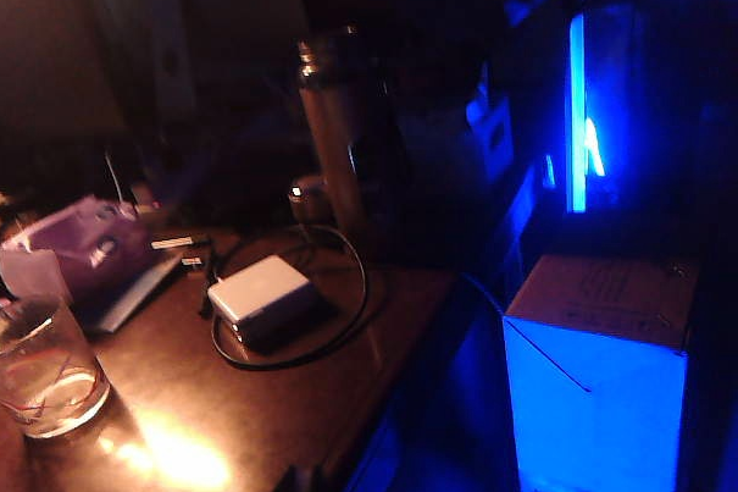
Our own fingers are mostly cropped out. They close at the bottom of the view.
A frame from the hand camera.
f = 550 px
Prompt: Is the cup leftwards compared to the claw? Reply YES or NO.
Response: YES.

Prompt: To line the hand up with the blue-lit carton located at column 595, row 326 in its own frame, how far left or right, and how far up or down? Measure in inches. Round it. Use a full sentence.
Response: To center the blue-lit carton located at column 595, row 326 on the tool axis, the gripper moves 6 inches to the right and 6 inches down.

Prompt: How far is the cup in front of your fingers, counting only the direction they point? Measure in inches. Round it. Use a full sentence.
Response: Ignoring sideways offset, the cup is ahead of the fingertips along the gripper's pointing direction by 10 inches.

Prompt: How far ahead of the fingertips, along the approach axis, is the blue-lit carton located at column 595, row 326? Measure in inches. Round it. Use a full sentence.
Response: The axial distance from the jaws to the blue-lit carton is 9 inches.

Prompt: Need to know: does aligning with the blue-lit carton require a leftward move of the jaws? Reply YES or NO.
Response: NO.

